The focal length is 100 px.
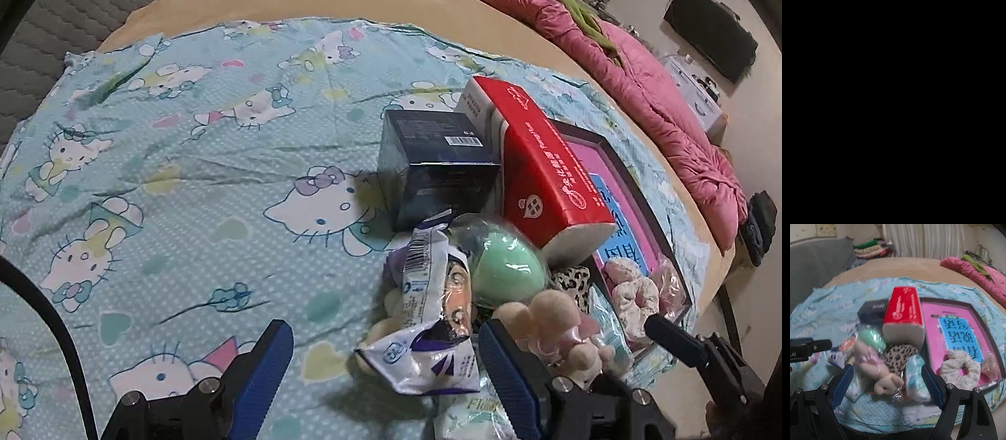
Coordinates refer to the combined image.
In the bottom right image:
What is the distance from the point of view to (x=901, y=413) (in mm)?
140

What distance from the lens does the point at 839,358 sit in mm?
163

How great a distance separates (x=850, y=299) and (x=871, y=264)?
917 mm

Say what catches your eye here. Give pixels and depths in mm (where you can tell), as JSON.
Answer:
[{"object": "green sponge egg", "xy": [873, 338], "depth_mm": 185}, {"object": "cream scrunchie", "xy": [960, 370]}, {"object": "pink tray", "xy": [970, 307], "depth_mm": 326}, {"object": "small plush doll", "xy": [873, 365], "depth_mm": 138}, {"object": "red tissue box", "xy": [904, 313], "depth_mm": 189}, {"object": "dark box", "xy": [873, 310], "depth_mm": 243}]

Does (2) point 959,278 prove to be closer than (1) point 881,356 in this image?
No

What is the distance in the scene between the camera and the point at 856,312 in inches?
13.99

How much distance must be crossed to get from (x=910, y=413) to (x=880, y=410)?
0.053 m

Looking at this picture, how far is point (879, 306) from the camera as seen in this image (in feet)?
0.839

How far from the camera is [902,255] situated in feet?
7.041

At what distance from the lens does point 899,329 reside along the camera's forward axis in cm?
17.8

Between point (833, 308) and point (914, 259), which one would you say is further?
point (914, 259)

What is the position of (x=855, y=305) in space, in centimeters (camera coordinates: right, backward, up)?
(-17.2, -38.6, 11.1)

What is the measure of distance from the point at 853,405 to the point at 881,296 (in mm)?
407

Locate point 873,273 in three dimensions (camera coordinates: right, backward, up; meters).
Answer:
(-0.175, -0.681, 0.449)

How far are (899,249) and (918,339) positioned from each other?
9.246 feet

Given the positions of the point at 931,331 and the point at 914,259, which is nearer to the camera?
the point at 931,331

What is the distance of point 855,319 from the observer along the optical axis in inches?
12.87

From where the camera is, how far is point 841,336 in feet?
0.879
